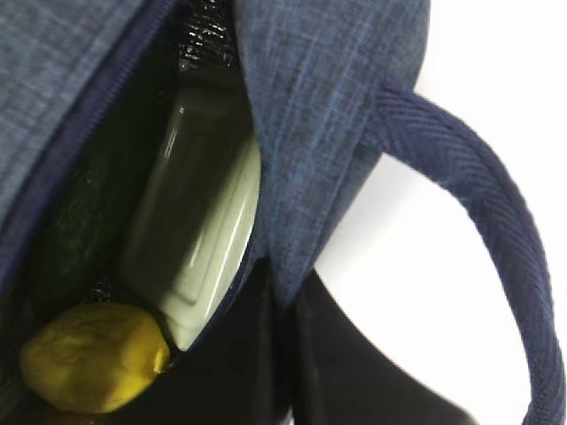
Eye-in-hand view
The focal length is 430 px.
[request] What's the range from the camera to the spot at pixel <525, 46> in cm?
[reply] 27.0
[request] How much further from the camera does the spot at pixel <508, 405> appear to be than the spot at pixel <266, 303> in cm?
[reply] 19.4
[request] Can you tell how far the spot at pixel <482, 366> is from the camera in cm?
[reply] 28.7
[request] Camera distance of the spot at pixel <469, 403> in cm?
[reply] 28.9
